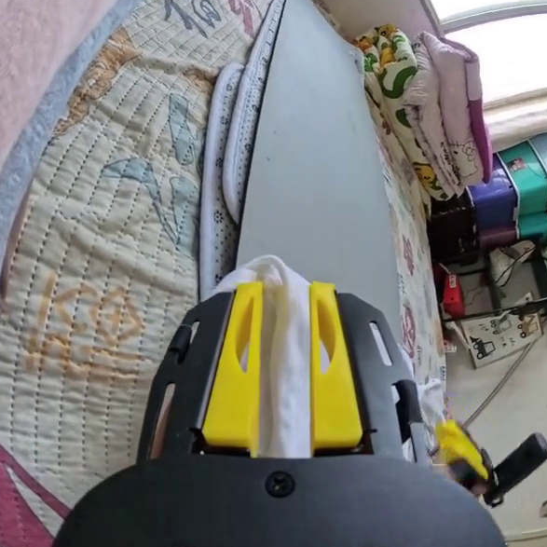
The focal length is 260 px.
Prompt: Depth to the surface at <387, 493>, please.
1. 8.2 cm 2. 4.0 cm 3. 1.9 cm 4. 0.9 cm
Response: 2

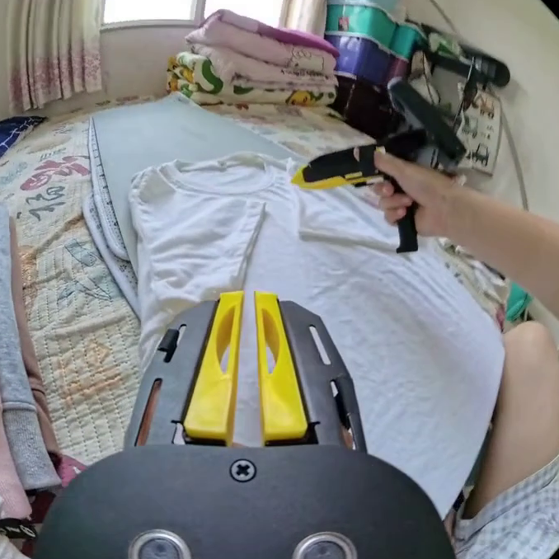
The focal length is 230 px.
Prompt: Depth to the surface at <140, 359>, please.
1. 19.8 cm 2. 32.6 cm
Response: 1

